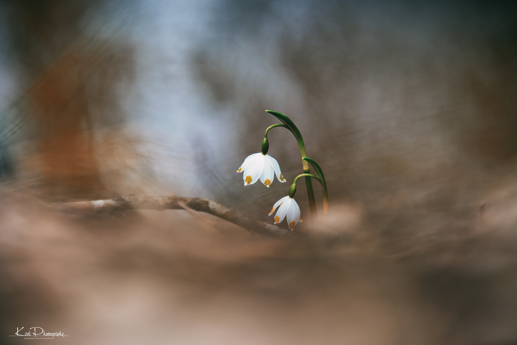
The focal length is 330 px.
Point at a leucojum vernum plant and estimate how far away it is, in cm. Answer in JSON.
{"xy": [272, 168], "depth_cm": 16.0}
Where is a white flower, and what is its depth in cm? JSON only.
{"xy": [260, 169], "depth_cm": 15.7}
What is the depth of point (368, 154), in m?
0.193
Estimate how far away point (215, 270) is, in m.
0.153
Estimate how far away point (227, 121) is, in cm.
21.9
